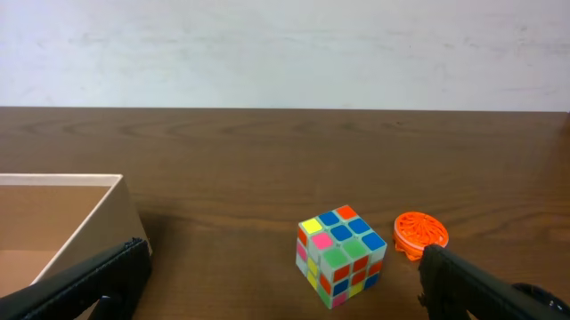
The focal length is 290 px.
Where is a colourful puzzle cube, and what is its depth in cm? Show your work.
Location: (341, 248)
Edges: (316, 217), (364, 288)
Apparent size = sqrt((364 - 316)^2 + (288 - 217)^2) = 86 px
True size ≈ 7.4 cm
Distance from the camera = focal length * true size / apparent size = 290 * 7.4 / 86 = 25.0 cm
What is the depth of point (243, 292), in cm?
26.1
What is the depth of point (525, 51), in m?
0.51
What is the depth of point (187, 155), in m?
0.46
